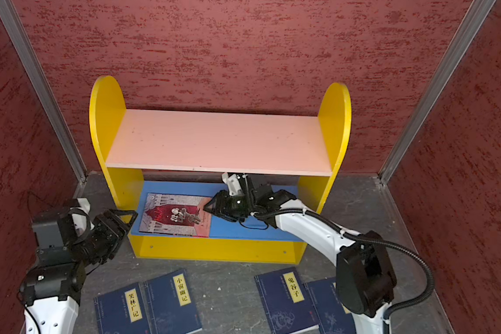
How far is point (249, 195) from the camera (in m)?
0.74
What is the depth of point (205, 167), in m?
0.68
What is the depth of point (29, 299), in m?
0.47
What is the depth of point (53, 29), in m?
0.86
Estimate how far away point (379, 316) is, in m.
0.58
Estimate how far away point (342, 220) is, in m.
1.13
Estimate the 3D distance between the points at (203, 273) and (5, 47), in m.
0.82
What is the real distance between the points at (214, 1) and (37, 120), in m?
0.63
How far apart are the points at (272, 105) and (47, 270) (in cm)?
80.1
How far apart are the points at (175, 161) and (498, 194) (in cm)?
78.1
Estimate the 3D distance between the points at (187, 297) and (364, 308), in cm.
50.6
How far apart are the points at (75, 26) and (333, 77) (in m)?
0.75
